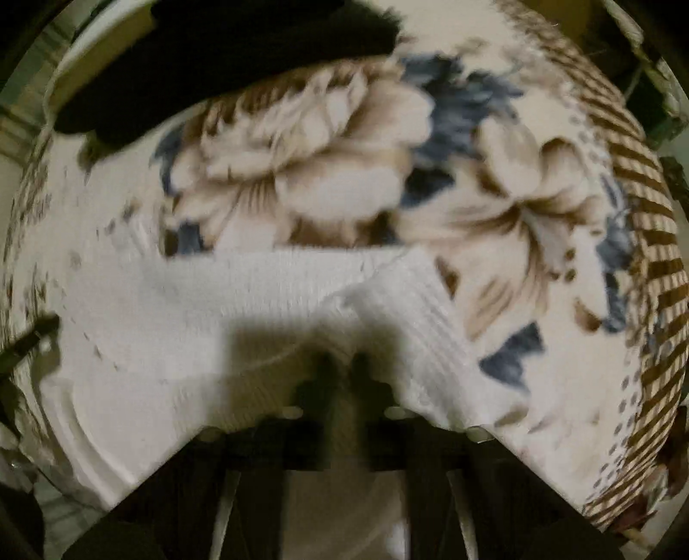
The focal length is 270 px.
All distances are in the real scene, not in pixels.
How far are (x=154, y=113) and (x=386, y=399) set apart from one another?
0.324 m

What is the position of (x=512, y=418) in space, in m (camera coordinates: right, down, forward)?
(0.105, 0.079, 0.125)

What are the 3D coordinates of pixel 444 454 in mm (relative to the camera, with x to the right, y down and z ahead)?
(29, 46, 61)

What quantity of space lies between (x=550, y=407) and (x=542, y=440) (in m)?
0.025

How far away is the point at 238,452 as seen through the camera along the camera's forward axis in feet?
0.210

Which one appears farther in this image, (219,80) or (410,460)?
(219,80)

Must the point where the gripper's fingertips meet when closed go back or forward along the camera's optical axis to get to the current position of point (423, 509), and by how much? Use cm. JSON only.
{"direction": "back", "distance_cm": 8.6}

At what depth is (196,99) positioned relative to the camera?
177 mm

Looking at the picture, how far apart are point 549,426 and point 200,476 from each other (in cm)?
19.1

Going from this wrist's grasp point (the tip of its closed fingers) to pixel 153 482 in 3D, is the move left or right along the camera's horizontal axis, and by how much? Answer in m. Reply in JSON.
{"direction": "left", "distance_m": 0.051}

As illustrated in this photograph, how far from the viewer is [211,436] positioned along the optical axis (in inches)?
2.61

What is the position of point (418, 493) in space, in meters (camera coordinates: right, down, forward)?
(0.018, 0.048, 0.048)

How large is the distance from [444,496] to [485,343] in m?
0.104

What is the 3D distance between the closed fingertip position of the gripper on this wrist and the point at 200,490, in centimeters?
9.3

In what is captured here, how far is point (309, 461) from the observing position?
6.7 centimetres

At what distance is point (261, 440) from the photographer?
6.7cm

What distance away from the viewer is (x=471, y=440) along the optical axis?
2.54 inches

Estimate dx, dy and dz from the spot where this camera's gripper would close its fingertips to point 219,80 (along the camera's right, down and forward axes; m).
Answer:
(-0.113, -0.229, 0.036)

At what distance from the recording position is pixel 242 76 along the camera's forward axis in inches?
6.53

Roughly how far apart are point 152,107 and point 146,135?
3.3cm

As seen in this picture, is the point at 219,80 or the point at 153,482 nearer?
the point at 153,482

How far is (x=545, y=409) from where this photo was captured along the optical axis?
12.1 cm

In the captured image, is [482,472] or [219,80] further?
[219,80]

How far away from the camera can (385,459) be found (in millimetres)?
68
